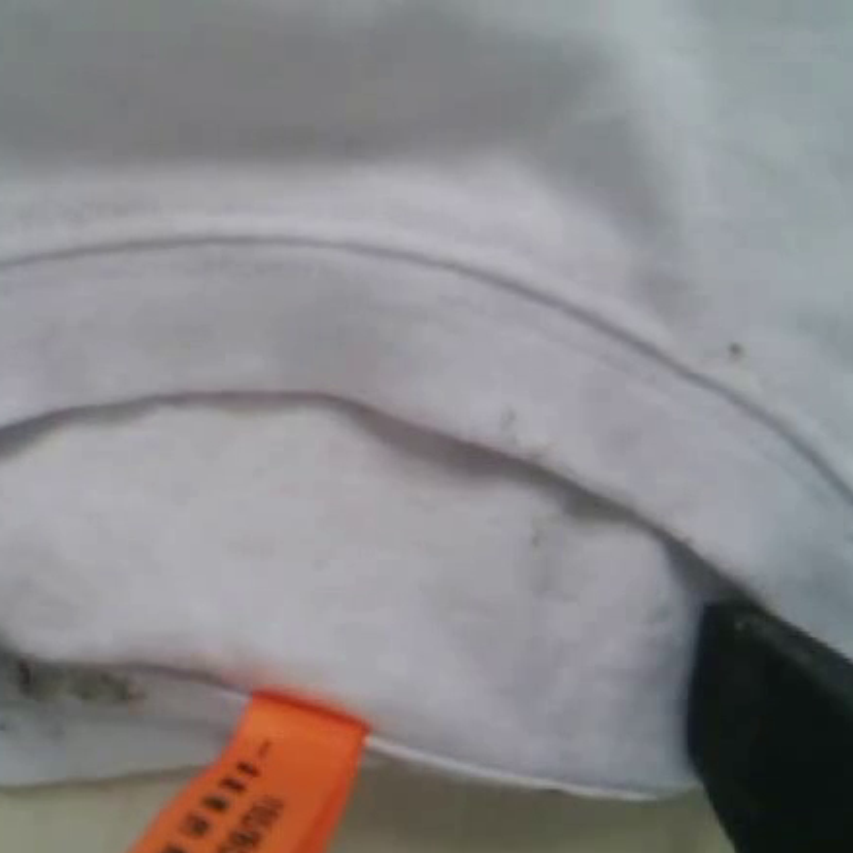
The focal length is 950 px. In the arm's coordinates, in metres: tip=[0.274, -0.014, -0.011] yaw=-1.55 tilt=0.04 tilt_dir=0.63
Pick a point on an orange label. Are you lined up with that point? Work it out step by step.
Orange label: at (218, 826)
Going straight down, the gripper lands at: (324, 678)
Error right in the image ≈ -0.010 m
Error up in the image ≈ 0.004 m
Image right, in the arm's axes = (cos(yaw), sin(yaw)) = (cos(-1.55), sin(-1.55)) = (0.021, -1.000)
Image up, in the arm's axes = (-sin(yaw), cos(yaw)) = (1.000, 0.021)
Move = error right * image right + error up * image up = -0.010 * (0.021, -1.000) + 0.004 * (1.000, 0.021) = (0.004, 0.010) m
Target = tip + move = (0.274, -0.014) + (0.004, 0.010) = (0.278, -0.004) m
Distance to move = sqrt(0.004^2 + 0.010^2) = 0.011 m
Lined up (within 0.02 m)? 0.011 < 0.02, so yes
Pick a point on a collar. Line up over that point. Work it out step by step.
Collar: at (276, 311)
Going straight down, the gripper lands at: (324, 678)
Error right in the image ≈ -0.006 m
Error up in the image ≈ 0.046 m
Image right, in the arm's axes = (cos(yaw), sin(yaw)) = (cos(-1.55), sin(-1.55)) = (0.021, -1.000)
Image up, in the arm's axes = (-sin(yaw), cos(yaw)) = (1.000, 0.021)
Move = error right * image right + error up * image up = -0.006 * (0.021, -1.000) + 0.046 * (1.000, 0.021) = (0.046, 0.007) m
Target = tip + move = (0.274, -0.014) + (0.046, 0.007) = (0.320, -0.007) m
Distance to move = sqrt(0.046^2 + 0.007^2) = 0.047 m
Lined up before the move (within 0.02 m)? 0.047 >= 0.02, so no
